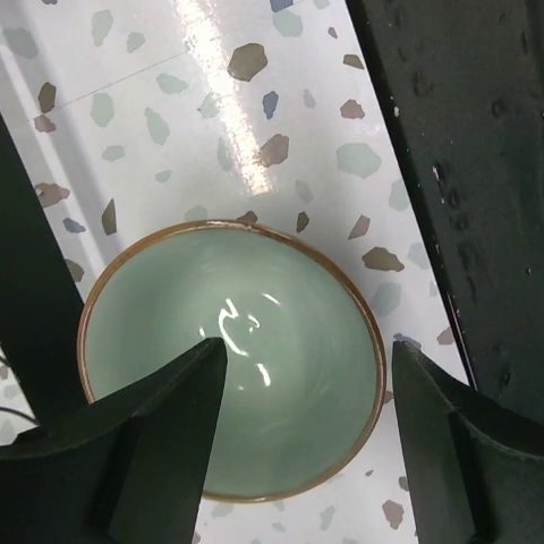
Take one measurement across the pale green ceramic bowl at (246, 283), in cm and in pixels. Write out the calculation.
True size ≈ 11.5 cm
Opposite edges: (119, 257), (358, 452)
Apparent size = √((358 − 119)² + (452 − 257)²) = 308 px
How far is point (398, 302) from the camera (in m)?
0.222
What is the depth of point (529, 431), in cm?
7.5
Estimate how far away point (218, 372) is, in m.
0.138
